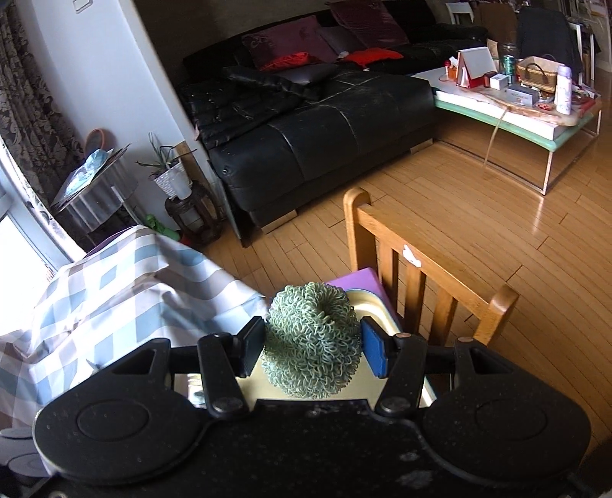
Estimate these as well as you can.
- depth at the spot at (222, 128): 102.6cm
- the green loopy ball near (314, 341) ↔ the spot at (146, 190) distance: 126.1cm
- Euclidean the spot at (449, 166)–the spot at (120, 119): 145.3cm
